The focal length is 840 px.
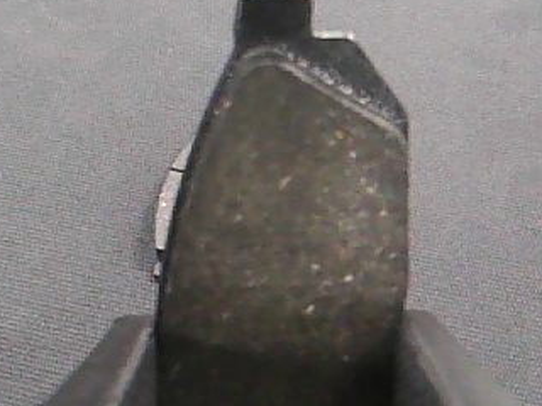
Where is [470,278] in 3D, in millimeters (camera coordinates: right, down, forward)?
(93, 35, 392)

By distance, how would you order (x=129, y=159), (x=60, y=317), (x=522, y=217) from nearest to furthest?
(x=60, y=317)
(x=522, y=217)
(x=129, y=159)

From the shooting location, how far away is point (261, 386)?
118mm

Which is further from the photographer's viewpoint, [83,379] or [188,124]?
[188,124]

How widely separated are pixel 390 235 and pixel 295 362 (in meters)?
0.02

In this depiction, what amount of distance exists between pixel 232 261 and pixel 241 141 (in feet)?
0.06

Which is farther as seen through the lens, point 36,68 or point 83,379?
point 36,68

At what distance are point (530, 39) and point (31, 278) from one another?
1.058ft

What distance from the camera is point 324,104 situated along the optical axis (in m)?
0.12

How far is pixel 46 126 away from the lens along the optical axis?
1.534ft

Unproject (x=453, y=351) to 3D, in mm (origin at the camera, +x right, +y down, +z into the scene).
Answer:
(23, 19, 109)

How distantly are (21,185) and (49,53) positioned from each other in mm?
109

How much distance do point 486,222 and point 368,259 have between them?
31.1 centimetres

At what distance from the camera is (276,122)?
0.377 feet

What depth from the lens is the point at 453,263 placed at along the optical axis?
398 mm

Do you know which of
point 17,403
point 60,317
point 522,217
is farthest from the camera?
point 522,217

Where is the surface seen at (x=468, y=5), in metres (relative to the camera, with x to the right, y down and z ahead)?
(0.127, -0.127, 0.533)

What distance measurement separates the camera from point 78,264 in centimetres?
40.3

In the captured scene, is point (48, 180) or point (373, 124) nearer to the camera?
point (373, 124)

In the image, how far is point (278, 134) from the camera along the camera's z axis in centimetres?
11.5

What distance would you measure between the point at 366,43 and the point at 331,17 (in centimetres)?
3.4

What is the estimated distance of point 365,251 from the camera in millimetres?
117

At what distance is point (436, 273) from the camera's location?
0.39 meters
